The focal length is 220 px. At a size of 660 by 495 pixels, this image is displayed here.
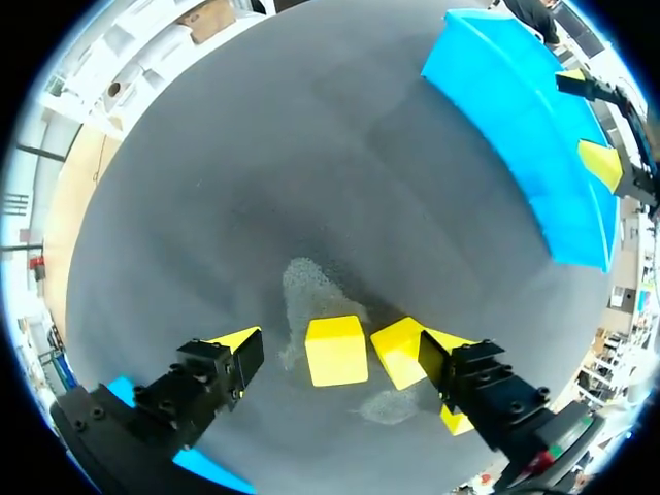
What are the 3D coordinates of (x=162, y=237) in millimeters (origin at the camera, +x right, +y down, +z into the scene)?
(-130, -11, 120)

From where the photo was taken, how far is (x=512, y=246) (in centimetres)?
13.6

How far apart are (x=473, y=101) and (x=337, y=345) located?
0.186 m

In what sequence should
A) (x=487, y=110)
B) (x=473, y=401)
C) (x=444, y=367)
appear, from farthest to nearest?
(x=487, y=110), (x=444, y=367), (x=473, y=401)

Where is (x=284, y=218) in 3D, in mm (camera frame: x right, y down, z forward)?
(-33, -20, 126)

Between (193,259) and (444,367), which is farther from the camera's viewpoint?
(193,259)

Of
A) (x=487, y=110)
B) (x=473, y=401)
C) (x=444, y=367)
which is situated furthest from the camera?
(x=487, y=110)

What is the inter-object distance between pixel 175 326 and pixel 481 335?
0.237 meters

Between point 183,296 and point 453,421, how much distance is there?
0.228 metres

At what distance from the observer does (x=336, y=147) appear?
0.127 meters

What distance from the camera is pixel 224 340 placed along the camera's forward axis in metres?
0.082

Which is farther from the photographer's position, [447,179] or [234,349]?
[447,179]

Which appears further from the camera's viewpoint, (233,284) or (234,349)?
(233,284)

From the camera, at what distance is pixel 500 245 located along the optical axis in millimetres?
136

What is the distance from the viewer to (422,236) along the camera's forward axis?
5.18 inches

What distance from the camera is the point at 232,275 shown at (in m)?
0.125

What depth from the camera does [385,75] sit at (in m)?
0.126

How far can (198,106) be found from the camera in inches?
4.62

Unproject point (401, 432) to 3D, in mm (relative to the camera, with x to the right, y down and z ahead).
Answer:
(55, 161, 138)

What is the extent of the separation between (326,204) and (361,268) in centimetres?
4.4

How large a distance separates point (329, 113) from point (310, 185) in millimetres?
54

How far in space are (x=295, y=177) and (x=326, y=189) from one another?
0.067 feet

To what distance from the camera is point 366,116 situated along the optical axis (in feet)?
0.416
